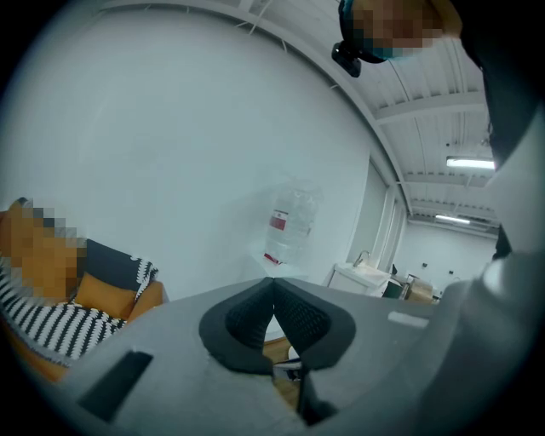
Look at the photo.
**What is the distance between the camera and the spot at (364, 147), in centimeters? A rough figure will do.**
146

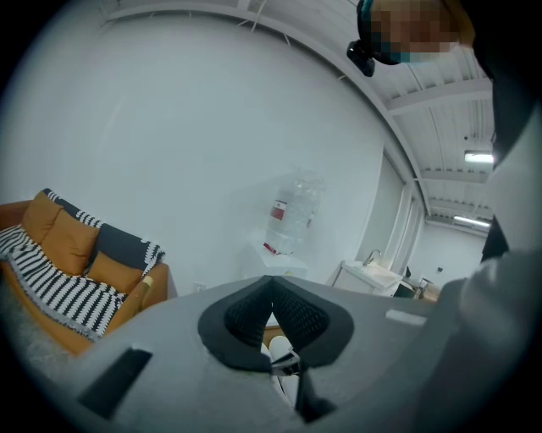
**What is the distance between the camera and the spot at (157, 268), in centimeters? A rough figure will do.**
61

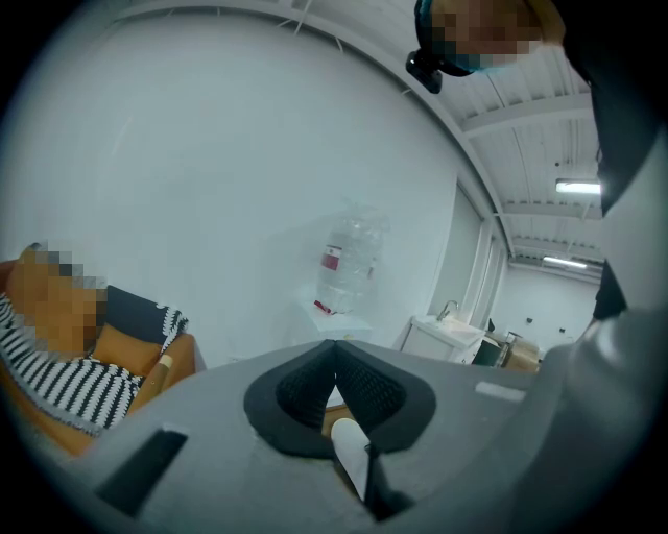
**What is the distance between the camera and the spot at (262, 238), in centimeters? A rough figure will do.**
72

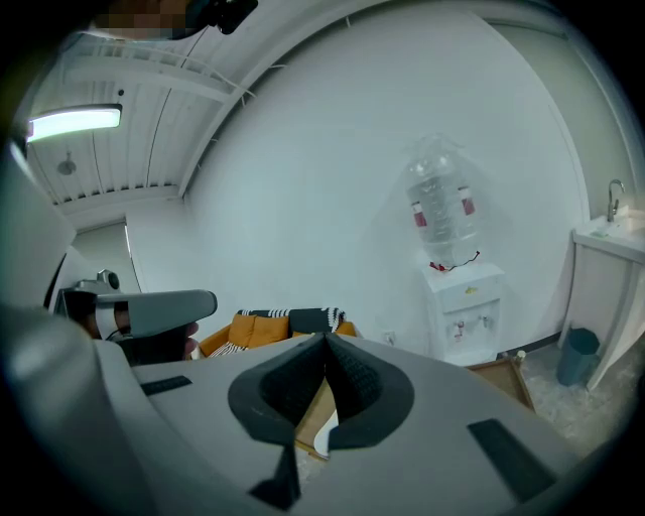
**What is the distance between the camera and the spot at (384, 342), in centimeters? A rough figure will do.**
97

